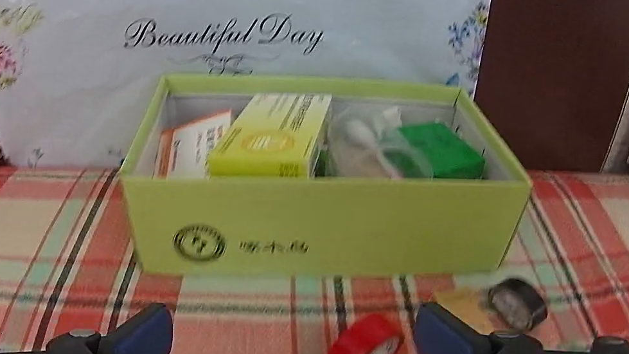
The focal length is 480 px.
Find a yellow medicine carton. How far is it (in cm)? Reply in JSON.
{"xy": [271, 147], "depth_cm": 31.2}
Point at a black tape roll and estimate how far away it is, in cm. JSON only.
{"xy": [518, 305], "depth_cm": 30.6}
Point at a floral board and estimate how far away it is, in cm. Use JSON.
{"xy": [229, 28], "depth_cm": 39.2}
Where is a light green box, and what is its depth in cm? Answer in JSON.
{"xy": [326, 231], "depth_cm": 31.8}
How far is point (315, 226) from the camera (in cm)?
31.5
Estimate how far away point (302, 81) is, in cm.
41.9
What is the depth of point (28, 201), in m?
0.397
